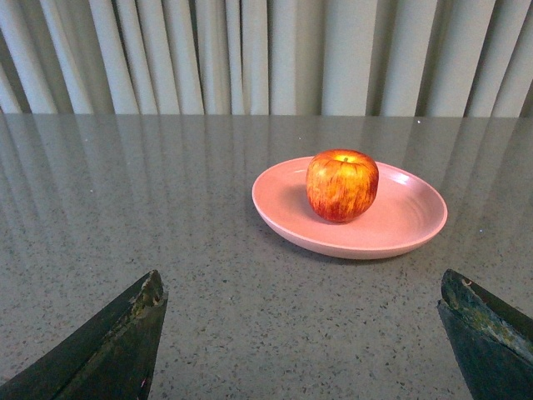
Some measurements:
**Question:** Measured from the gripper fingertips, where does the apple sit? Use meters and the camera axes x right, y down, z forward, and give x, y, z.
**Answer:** (0.059, -0.039, 0.193)

